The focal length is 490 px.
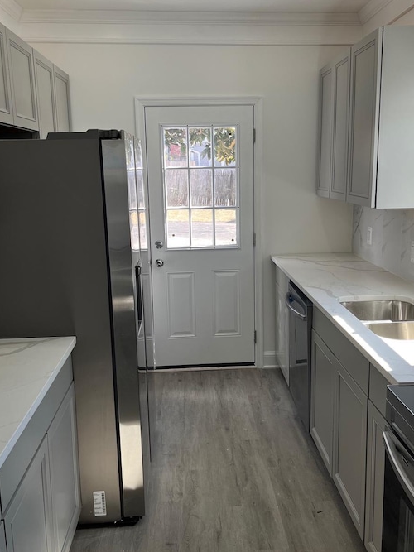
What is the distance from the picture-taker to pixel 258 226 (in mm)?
3761

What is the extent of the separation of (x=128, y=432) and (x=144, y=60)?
2581 mm

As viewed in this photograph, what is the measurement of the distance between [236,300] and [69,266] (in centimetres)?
200

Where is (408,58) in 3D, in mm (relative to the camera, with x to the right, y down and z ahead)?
(1037, -1120, 2445)

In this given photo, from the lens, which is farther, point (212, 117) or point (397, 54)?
point (212, 117)

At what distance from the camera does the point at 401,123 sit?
2533 mm

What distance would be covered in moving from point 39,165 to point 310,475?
6.70 ft

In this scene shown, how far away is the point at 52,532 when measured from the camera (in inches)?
70.6

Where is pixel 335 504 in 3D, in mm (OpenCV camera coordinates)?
(621, 1100, 2393)

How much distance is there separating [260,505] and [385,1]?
3.04m

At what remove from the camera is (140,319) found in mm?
2351

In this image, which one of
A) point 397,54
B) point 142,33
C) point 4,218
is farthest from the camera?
point 142,33

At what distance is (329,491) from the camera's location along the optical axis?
2.48 meters

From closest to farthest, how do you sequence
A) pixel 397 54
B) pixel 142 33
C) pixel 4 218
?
pixel 4 218
pixel 397 54
pixel 142 33

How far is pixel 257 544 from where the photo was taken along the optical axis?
217 centimetres

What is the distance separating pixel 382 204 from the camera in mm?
2616

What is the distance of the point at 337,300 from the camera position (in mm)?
2538

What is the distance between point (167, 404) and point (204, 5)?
273 centimetres

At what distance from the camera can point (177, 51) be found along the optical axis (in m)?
3.47

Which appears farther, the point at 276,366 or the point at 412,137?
the point at 276,366

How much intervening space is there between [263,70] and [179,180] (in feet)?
3.35

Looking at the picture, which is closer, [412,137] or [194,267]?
[412,137]

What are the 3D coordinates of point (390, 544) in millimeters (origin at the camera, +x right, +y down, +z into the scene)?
(585, 853, 1584)
